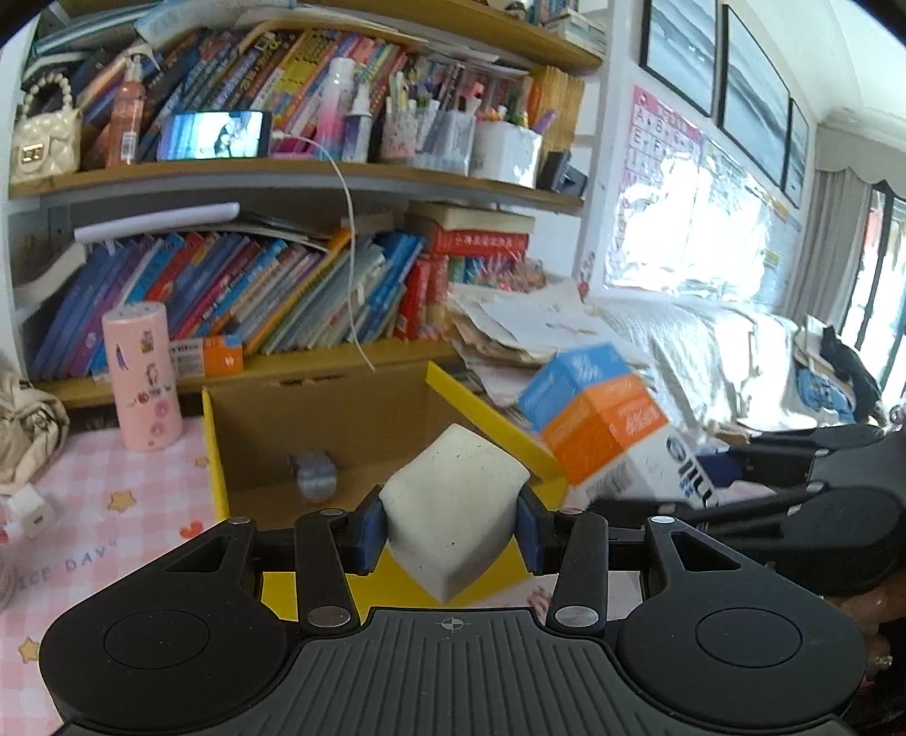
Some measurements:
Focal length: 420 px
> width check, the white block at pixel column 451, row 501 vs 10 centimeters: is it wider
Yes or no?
no
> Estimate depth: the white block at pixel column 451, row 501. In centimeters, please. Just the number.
13.1
